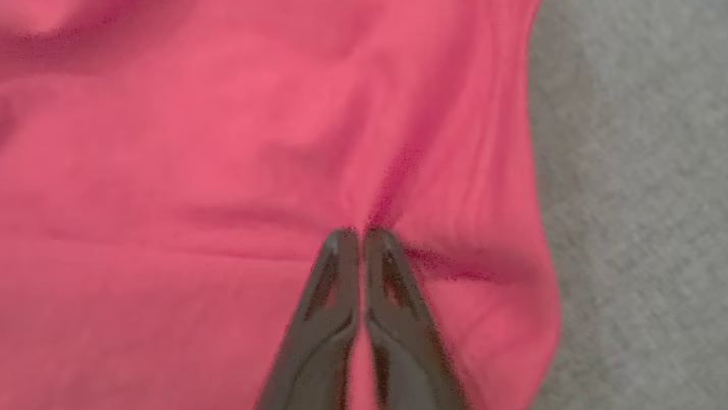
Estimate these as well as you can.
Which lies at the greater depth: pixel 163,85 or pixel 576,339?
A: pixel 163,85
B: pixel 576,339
A
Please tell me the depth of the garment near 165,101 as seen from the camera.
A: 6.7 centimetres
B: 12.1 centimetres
B
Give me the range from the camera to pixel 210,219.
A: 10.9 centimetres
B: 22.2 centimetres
A
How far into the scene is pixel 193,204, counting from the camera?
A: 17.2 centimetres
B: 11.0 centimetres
B
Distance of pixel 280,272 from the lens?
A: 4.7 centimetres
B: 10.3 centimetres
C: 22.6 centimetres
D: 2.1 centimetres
B
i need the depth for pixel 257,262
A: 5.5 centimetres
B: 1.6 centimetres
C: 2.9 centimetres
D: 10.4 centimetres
D
